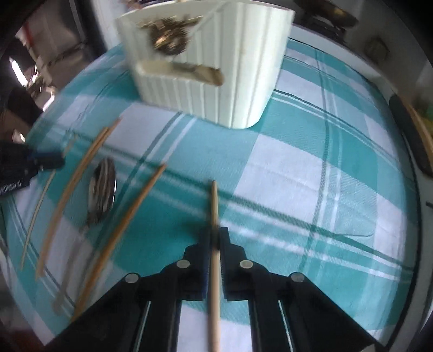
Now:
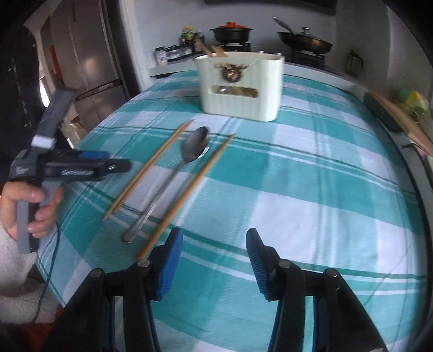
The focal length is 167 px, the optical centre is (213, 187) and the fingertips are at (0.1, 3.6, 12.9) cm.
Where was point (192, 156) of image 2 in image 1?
[93, 216]
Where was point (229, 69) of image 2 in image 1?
[162, 30]
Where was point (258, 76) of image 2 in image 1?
[223, 40]
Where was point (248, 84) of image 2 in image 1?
[201, 58]
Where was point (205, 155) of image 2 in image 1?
[113, 212]
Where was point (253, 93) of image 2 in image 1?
[212, 76]
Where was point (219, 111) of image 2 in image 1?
[159, 102]
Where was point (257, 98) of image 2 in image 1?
[221, 87]
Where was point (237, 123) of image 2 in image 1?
[182, 131]
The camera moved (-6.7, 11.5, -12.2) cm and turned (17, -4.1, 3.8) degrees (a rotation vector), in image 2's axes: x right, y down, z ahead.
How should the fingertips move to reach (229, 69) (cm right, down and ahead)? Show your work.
Match in image 1: (162, 30)
Lens distortion: too large to triangulate
Depth ~ 23.6 cm
Right of the camera ~ 2.9 cm
Down from the camera ~ -20.3 cm
Offset = (right, down, depth) - fingertips = (2.9, -20.3, 23.6) - (0.1, 3.6, 12.9) = (2.8, -23.9, 10.7) cm
Between the fingers? no
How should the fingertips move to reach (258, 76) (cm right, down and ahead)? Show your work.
Match in image 1: (223, 40)
Lens distortion: too large to triangulate
Depth ~ 22.6 cm
Right of the camera ~ 7.5 cm
Down from the camera ~ -18.5 cm
Offset = (right, down, depth) - fingertips = (7.5, -18.5, 22.6) - (0.1, 3.6, 12.9) = (7.4, -22.1, 9.7) cm
Between the fingers? no
